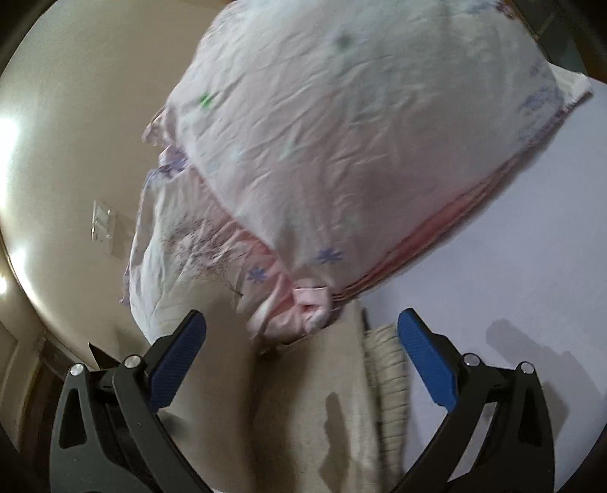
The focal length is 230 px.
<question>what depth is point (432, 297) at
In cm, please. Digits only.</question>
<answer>17.5</answer>
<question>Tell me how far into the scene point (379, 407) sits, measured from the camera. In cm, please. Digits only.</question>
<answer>14.9</answer>
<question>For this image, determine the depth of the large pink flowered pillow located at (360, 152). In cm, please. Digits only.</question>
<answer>15.2</answer>
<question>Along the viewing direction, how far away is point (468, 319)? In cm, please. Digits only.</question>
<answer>13.4</answer>
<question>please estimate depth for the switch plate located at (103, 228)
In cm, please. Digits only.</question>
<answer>44.0</answer>
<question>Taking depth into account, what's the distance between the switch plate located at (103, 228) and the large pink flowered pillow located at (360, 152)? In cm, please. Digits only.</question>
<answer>62.8</answer>
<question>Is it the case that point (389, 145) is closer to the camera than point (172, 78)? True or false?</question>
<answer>true</answer>
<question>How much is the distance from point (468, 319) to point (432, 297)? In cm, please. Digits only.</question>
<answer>4.3</answer>
